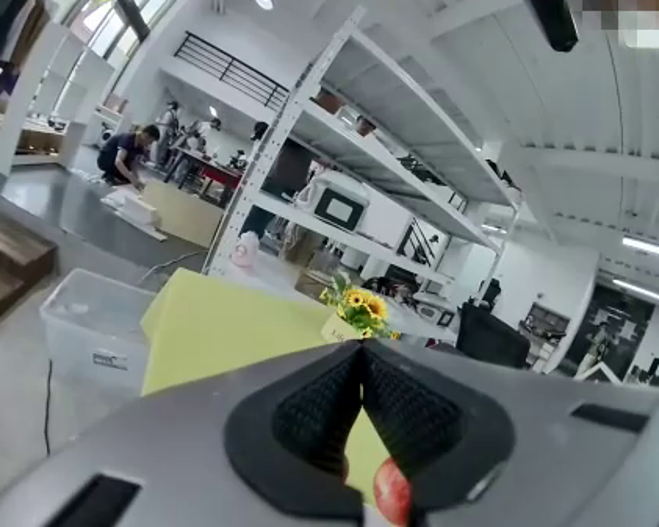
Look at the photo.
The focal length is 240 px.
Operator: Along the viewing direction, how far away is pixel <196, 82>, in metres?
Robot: 4.68 metres
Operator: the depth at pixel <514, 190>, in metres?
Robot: 1.60 metres
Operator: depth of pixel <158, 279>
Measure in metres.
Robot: 1.36 metres
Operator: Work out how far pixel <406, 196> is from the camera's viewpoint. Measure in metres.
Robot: 1.54 metres
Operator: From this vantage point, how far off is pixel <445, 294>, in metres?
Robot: 2.22 metres
